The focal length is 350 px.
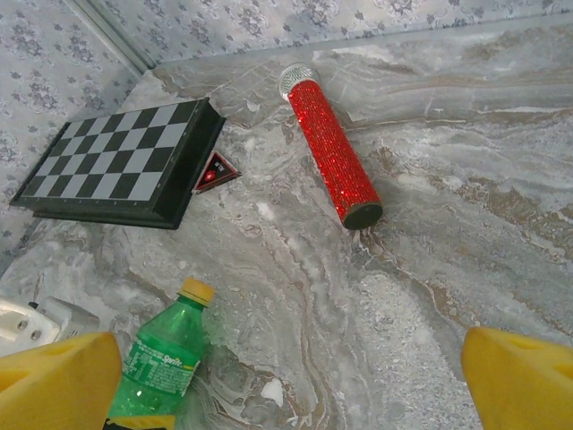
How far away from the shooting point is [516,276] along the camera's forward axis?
0.250m

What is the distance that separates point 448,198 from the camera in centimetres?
30.0

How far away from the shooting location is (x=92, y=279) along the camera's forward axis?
454 mm

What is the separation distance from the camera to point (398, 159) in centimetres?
34.1

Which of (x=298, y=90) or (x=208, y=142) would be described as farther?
(x=208, y=142)

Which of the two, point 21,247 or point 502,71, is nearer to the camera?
point 502,71

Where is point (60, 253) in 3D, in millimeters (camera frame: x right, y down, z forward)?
(-338, 57, 515)

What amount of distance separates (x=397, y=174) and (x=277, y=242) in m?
0.136

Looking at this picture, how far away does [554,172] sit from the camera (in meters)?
0.273

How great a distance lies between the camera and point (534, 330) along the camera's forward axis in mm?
230

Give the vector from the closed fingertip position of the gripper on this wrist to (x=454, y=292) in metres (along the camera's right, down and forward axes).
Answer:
(0.125, 0.023, 0.169)

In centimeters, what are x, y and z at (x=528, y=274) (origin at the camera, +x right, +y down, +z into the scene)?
(17.2, 4.2, 24.7)

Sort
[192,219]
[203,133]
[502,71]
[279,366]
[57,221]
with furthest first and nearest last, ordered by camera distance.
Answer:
[57,221] > [203,133] > [192,219] > [502,71] > [279,366]

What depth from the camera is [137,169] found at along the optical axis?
45.7 centimetres

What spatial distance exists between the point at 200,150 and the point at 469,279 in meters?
0.346

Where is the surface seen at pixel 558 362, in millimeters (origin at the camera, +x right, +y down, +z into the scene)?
(55, 30, 70)

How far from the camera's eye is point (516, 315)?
23.9cm

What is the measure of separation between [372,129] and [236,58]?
31.0cm

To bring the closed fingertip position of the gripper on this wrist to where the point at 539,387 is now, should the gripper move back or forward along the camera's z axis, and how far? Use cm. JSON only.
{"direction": "back", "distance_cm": 2.7}

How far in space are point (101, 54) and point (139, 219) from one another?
1.406ft

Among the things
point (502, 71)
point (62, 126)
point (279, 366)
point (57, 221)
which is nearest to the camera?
point (279, 366)

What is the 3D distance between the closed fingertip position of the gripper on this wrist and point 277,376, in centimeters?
21.9

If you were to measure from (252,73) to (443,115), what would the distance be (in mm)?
300

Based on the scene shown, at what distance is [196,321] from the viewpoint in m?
0.311

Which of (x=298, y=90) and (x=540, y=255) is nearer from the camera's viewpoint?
(x=540, y=255)

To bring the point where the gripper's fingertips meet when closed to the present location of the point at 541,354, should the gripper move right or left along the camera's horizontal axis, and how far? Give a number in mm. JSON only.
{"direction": "right", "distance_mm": 53}

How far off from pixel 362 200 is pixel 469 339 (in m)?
0.208
